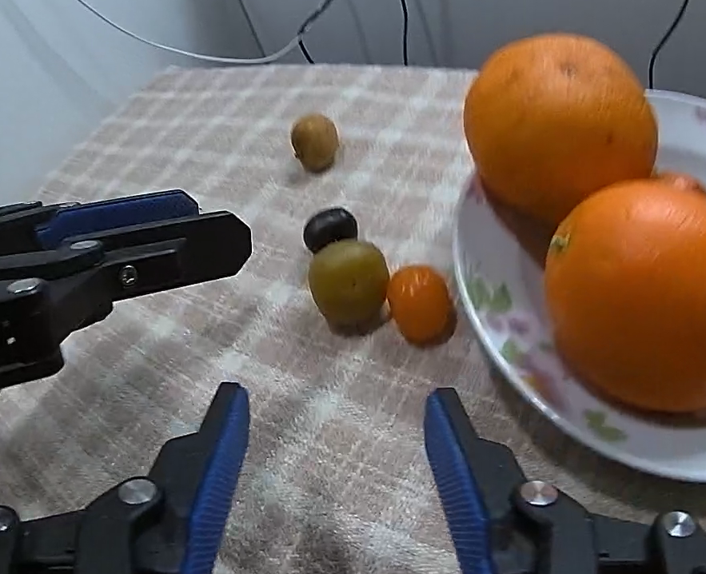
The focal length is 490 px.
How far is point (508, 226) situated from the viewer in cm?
18.3

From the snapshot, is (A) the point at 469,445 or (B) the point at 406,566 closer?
(A) the point at 469,445

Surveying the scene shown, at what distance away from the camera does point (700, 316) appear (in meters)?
0.10

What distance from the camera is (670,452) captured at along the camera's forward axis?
110 mm

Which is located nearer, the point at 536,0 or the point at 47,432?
the point at 47,432

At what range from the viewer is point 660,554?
60mm

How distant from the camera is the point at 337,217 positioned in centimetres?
21.7

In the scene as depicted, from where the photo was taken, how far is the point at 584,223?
122mm

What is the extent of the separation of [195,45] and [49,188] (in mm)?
249

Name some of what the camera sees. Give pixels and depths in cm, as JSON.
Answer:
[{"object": "kiwi-like fruit", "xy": [314, 140], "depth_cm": 25.8}, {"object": "small orange fruit", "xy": [418, 303], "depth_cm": 18.0}, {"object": "dark fruit", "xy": [329, 228], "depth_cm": 21.6}, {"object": "green-brown fruit", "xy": [349, 282], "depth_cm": 18.6}]

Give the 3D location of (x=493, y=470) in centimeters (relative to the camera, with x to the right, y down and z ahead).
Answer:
(2.7, 3.5, 8.6)

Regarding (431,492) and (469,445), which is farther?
(431,492)

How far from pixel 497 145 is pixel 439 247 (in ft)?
0.23

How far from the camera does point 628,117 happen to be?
0.14 meters

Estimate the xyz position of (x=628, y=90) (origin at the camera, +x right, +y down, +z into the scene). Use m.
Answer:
(0.094, -0.065, 0.138)

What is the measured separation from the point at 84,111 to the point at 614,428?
48.6 centimetres

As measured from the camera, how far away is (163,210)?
16.6 centimetres

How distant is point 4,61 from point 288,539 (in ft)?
1.42
